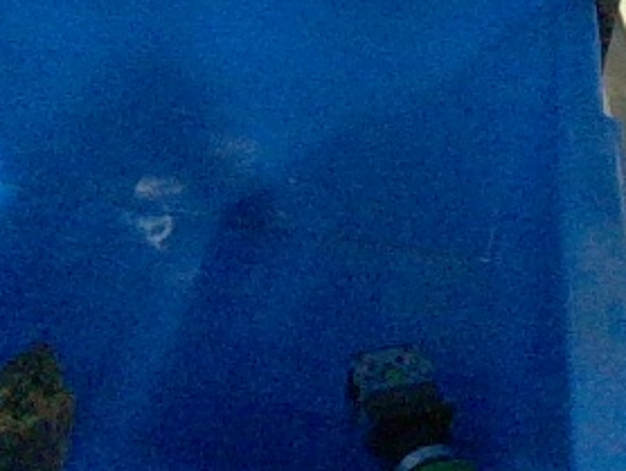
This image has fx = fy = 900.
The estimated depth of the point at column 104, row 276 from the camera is 481 mm.
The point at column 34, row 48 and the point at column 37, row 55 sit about 4 mm from each other.
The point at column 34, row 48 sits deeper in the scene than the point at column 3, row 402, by 374 mm.
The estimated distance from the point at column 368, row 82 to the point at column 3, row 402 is 359 mm.
